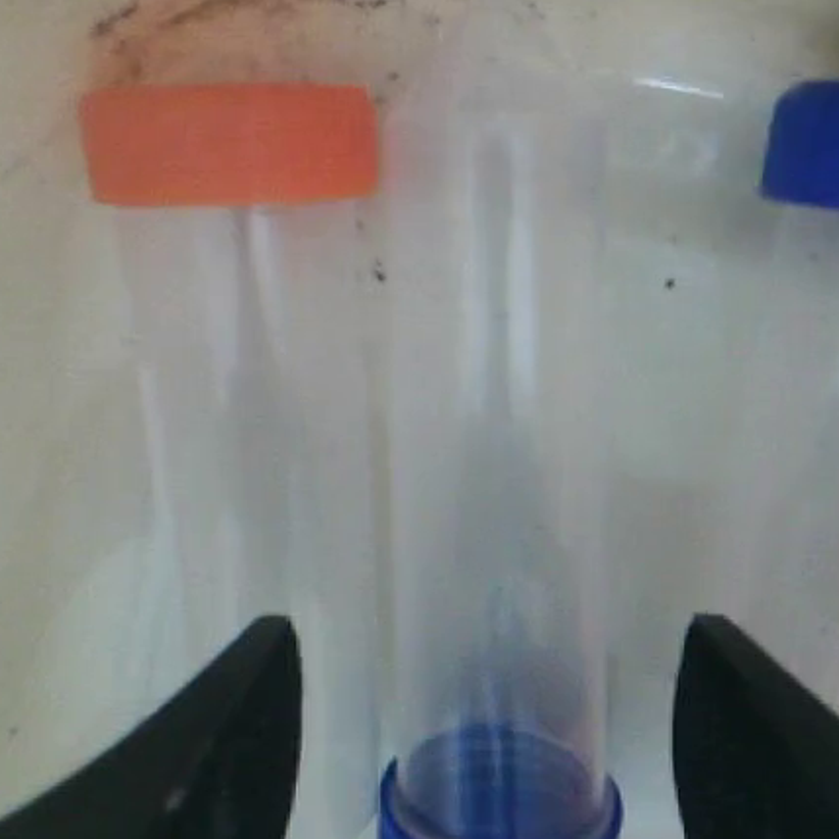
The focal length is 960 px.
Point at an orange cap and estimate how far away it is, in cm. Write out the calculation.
Position in the image: (232, 144)
Endpoints: (85, 145), (377, 145)
Apparent size = 377 - 85 = 292 px
Real size ≈ 3.4 cm
Distance = focal length * real size / apparent size = 960 * 3.4 / 292 = 11.2 cm
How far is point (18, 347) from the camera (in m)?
0.135
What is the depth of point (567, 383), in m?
0.136
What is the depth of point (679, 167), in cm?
12.7
